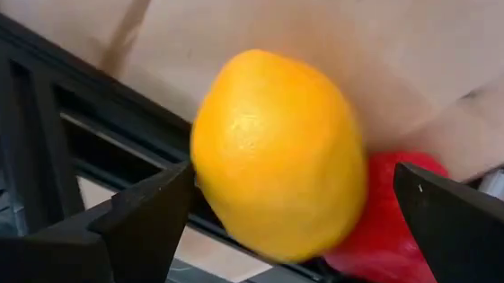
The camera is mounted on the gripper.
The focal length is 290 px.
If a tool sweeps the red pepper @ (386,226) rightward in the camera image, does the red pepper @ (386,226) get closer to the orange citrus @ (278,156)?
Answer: no
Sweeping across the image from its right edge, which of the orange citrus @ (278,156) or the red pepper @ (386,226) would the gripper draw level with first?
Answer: the red pepper
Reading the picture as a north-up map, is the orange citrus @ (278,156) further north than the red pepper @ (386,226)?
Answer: yes
